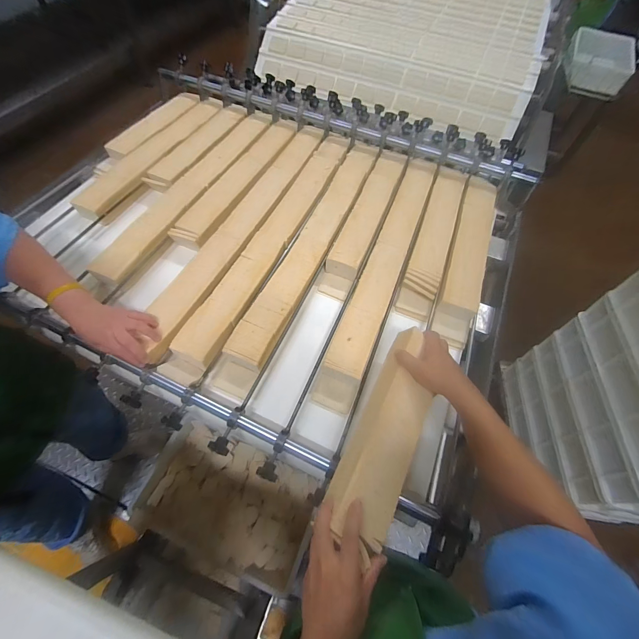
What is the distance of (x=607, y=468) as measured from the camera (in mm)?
1030

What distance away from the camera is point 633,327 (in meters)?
0.996

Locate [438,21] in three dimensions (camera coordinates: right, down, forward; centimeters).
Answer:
(53.1, -132.9, 136.5)

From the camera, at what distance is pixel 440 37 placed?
126.9cm

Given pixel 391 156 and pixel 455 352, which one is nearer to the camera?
pixel 455 352

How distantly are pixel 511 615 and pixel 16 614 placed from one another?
67.7 cm

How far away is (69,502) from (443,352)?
1205 mm

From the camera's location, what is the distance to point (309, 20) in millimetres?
1310

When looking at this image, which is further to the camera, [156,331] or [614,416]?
[614,416]

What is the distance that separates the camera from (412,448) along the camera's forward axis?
45.9 centimetres

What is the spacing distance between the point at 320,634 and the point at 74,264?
2.878ft

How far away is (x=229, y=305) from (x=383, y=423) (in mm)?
380

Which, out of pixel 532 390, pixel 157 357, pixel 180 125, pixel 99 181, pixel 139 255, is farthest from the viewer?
pixel 532 390

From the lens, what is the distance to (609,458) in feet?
3.356

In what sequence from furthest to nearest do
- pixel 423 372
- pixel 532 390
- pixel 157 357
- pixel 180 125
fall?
1. pixel 532 390
2. pixel 180 125
3. pixel 157 357
4. pixel 423 372

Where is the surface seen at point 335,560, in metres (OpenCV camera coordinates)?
(0.018, 0.271, 0.345)

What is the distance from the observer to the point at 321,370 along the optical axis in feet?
1.983

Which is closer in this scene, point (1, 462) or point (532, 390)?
point (1, 462)

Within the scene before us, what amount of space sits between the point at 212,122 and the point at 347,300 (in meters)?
0.751

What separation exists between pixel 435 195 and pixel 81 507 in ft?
4.782

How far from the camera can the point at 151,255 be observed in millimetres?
736

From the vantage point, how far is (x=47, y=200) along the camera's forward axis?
83.6 centimetres

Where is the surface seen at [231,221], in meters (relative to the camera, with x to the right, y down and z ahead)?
(-0.216, -0.243, 0.756)
